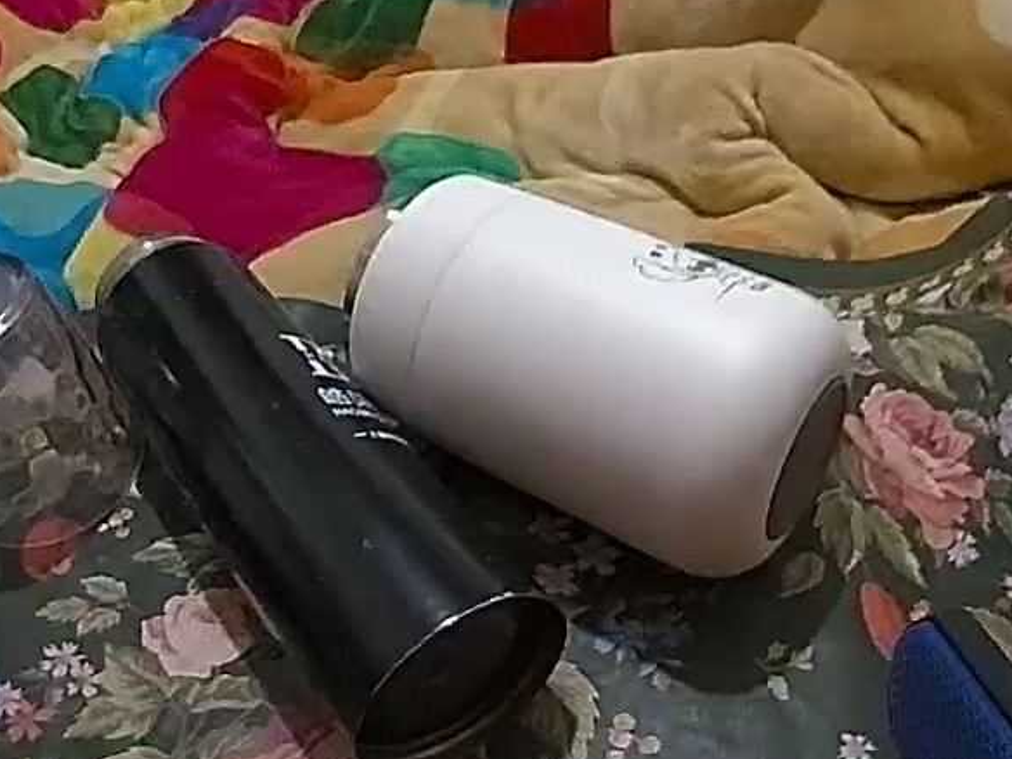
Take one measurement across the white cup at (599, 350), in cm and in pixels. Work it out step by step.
Real size ≈ 7.8 cm
Endpoints: (544, 499), (644, 233)
Size in pixels = √((644 − 544)² + (499 − 233)²) = 284 px
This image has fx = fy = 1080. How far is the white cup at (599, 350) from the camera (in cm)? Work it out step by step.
Depth = focal length × real size ÷ size in pixels = 1080 × 7.8 ÷ 284 = 29.7 cm
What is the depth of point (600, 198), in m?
0.630
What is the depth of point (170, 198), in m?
0.637
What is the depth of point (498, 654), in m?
0.264
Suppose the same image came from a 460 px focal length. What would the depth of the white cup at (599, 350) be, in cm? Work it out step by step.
Depth = focal length × real size ÷ size in pixels = 460 × 7.8 ÷ 284 = 12.6 cm
